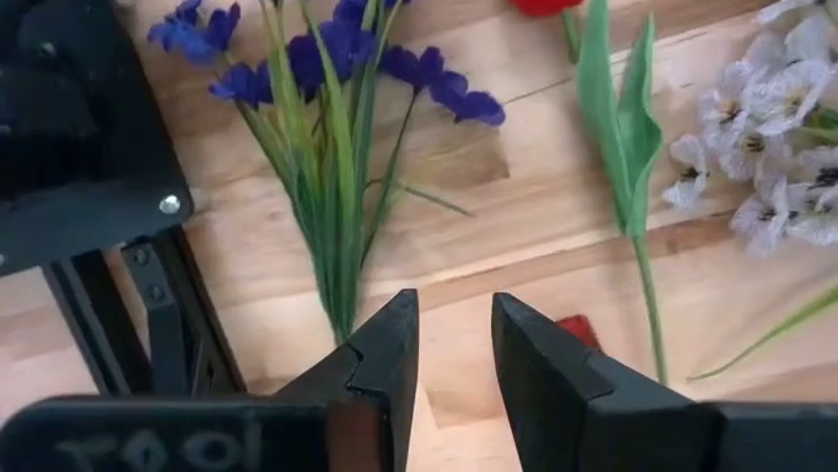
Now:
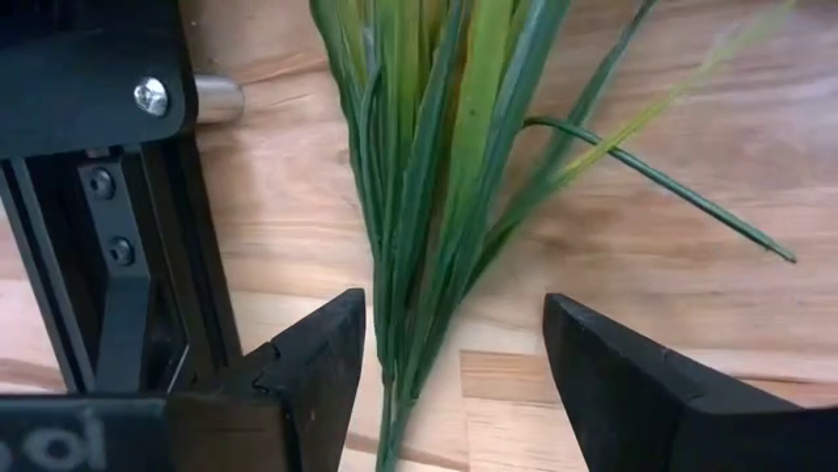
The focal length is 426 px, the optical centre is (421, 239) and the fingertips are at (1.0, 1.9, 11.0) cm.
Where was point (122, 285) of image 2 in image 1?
[159, 312]
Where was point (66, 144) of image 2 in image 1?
[112, 240]
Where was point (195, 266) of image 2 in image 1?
[194, 296]
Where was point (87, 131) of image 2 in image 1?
[127, 230]
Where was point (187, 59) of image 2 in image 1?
[185, 181]
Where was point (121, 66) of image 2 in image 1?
[148, 192]
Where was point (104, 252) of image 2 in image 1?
[140, 297]
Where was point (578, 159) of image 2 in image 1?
[390, 195]
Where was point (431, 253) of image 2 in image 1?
[342, 253]
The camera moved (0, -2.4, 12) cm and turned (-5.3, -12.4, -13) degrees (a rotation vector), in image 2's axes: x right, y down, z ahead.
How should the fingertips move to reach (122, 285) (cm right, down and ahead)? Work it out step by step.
In image 1: (159, 312)
Lens distortion: small
With the camera's turn undone = (159, 312) rotated by (5.3, 12.4, 13) degrees = (269, 222)
Disparity in x = 269 - 122 = 147 px
Pixels from centre = 269 - 421 = -152 px
Depth = (focal length * move right - pixels from centre * move ahead) / disparity = (426 * 0 - (-152) * 12) / 147 = (0 - (-1824)) / 147 = 1824 / 147 = 12.4 cm
Right of the camera = (x - centre x) * depth / focal length = (122 - 421) * 12.4 / 426 = -8.7 cm
Down from the camera = (y - centre y) * depth / focal length = (285 - 239) * 12.4 / 426 = 1.3 cm
Offset = (right, down, depth) - fingertips = (-8.7, 1.3, 12.4) - (1.0, 1.9, 11.0) = (-9.7, -0.6, 1.4) cm
Between the fingers? no
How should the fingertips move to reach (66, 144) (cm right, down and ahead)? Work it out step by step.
In image 1: (112, 240)
Lens distortion: small
With the camera's turn undone = (112, 240) rotated by (5.3, 12.4, 13) degrees = (243, 150)
Disparity in x = 243 - 66 = 177 px
Pixels from centre = 243 - 421 = -178 px
Depth = (focal length * move right - pixels from centre * move ahead) / disparity = (426 * 0 - (-178) * 12) / 177 = (0 - (-2136)) / 177 = 2136 / 177 = 12.1 cm
Right of the camera ~ -10.3 cm
Down from the camera ~ -2.7 cm
Offset = (right, down, depth) - fingertips = (-10.3, -2.7, 12.1) - (1.0, 1.9, 11.0) = (-11.3, -4.6, 1.1) cm
Between the fingers? no
